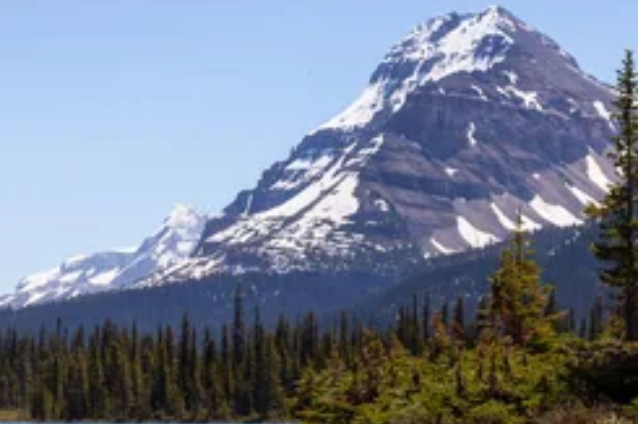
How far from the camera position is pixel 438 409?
71603 millimetres

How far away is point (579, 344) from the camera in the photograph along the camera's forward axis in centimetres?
7830

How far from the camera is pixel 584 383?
75.9m

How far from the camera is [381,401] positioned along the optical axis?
7829 centimetres

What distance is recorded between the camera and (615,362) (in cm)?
7685

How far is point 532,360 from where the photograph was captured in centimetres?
7989

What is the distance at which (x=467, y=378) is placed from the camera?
244 ft
